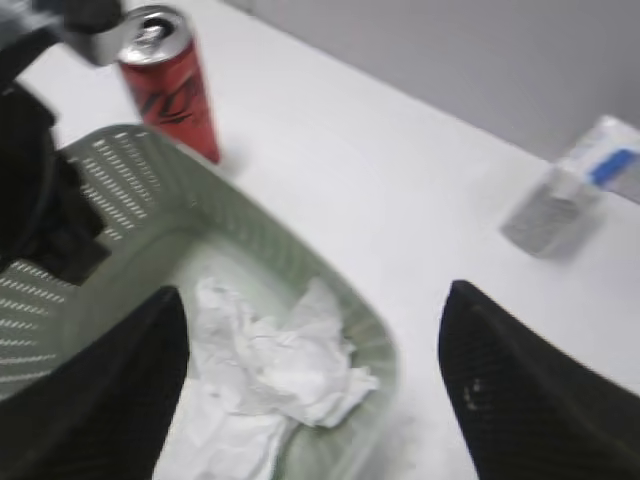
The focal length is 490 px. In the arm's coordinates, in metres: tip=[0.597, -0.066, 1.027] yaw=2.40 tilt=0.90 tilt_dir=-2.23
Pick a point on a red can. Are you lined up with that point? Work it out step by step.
Red can: at (158, 62)
Where the gripper would land if it went straight down: (346, 413)
Offset right in the picture ~ -0.094 m
Offset up in the picture ~ 0.173 m
Picture right, in the arm's axes = (cos(yaw), sin(yaw)) = (cos(2.40), sin(2.40)) = (-0.737, 0.675)
Picture up, in the arm's axes = (-sin(yaw), cos(yaw)) = (-0.675, -0.737)
Move = offset right * picture right + offset up * picture up = -0.094 * (-0.737, 0.675) + 0.173 * (-0.675, -0.737) = (-0.047, -0.191) m
New position = tip + move = (0.597, -0.066) + (-0.047, -0.191) = (0.550, -0.257) m
Distance to move = sqrt((-0.047)**2 + (-0.191)**2) = 0.197 m
Lined up (within 0.02 m)? 0.197 >= 0.02, so no
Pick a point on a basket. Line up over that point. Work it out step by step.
Basket: at (181, 227)
Where the gripper would land if it went straight down: (346, 413)
Offset right in the picture ~ -0.121 m
Offset up in the picture ~ 0.136 m
Picture right, in the arm's axes = (cos(yaw), sin(yaw)) = (cos(2.40), sin(2.40)) = (-0.737, 0.675)
Picture up, in the arm's axes = (-sin(yaw), cos(yaw)) = (-0.675, -0.737)
Move = offset right * picture right + offset up * picture up = -0.121 * (-0.737, 0.675) + 0.136 * (-0.675, -0.737) = (-0.003, -0.182) m
New position = tip + move = (0.597, -0.066) + (-0.003, -0.182) = (0.594, -0.248) m
Distance to move = sqrt((-0.003)**2 + (-0.182)**2) = 0.182 m
Lined up to begin with (within 0.02 m)? 0.182 >= 0.02, so no
